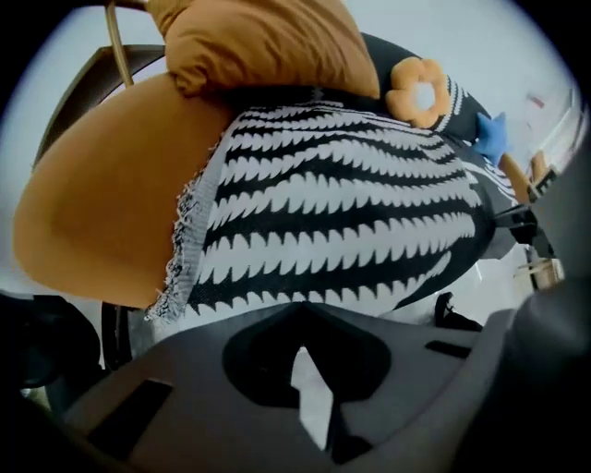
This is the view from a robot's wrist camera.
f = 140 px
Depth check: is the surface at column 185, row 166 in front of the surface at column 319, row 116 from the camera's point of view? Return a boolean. True
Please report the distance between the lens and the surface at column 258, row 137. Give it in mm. 204
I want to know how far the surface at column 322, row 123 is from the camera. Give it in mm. 212
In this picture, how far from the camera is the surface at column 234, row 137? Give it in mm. 207
